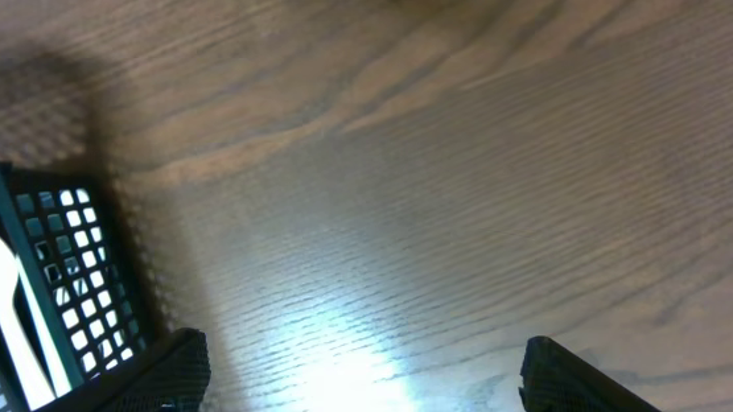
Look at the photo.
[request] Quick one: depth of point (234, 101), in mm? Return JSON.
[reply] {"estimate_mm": 262}
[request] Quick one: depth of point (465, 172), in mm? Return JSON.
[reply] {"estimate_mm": 262}
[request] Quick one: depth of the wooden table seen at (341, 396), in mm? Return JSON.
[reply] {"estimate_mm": 285}
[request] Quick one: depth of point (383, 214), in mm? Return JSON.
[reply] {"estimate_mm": 267}
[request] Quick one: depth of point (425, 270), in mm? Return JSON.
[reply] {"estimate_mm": 271}
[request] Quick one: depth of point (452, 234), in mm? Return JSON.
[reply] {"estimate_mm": 267}
